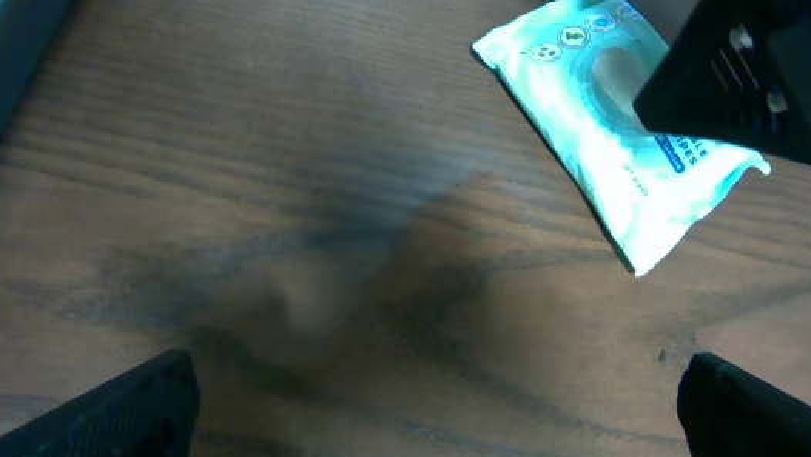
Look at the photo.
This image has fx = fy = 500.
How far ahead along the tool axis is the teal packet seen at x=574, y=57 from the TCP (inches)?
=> Still 6.1 inches.
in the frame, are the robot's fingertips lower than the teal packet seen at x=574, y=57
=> Yes.
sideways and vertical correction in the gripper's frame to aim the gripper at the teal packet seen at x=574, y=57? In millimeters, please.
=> Shift 61 millimeters to the right and 33 millimeters up.
